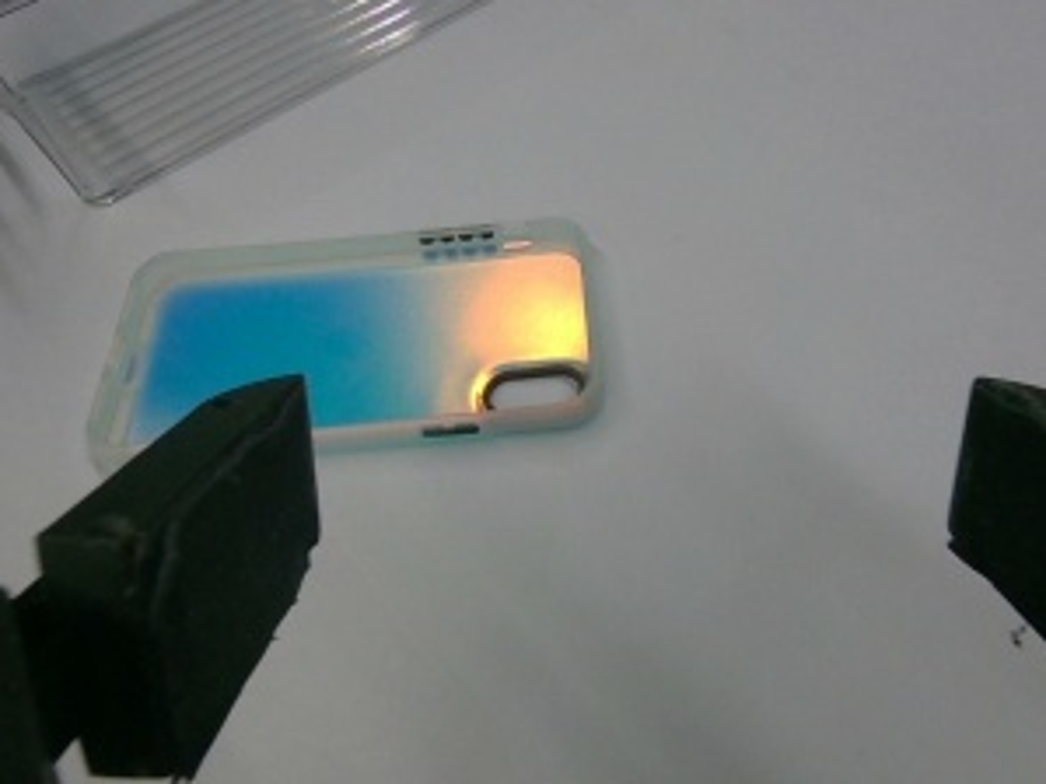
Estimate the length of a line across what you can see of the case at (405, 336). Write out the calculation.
True span: about 14.9 cm
Edges: (106, 365), (587, 319)
Apparent span = sqrt((587 - 106)^2 + (365 - 319)^2) = 483 px
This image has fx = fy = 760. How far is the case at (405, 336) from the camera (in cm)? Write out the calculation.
Distance = focal length * true span / apparent span = 760 * 14.9 / 483 = 23.4 cm
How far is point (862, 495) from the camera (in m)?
0.197
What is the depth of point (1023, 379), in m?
0.213
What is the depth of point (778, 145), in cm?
26.9
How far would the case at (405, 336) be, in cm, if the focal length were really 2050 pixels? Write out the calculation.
Distance = focal length * true span / apparent span = 2050 * 14.9 / 483 = 63.2 cm
